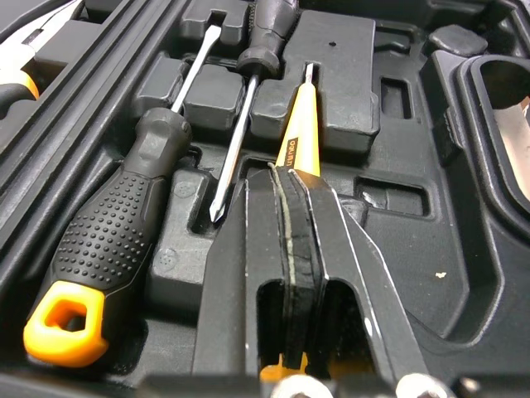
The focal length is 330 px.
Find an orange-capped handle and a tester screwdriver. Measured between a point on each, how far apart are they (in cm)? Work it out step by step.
Orange-capped handle: at (48, 342), depth ≈ 7.8 cm
Tester screwdriver: at (96, 271), depth ≈ 9.0 cm
Difference in the image plane ≈ 1.6 cm
Depth difference = 9.0 - 7.8 = 1.2 cm
Distance = √(difference in the image plane² + depth difference²) = √(1.6² + 1.2²) = 2.0 cm
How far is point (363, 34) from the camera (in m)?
0.165
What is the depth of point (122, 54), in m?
0.139
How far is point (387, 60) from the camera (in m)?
0.175
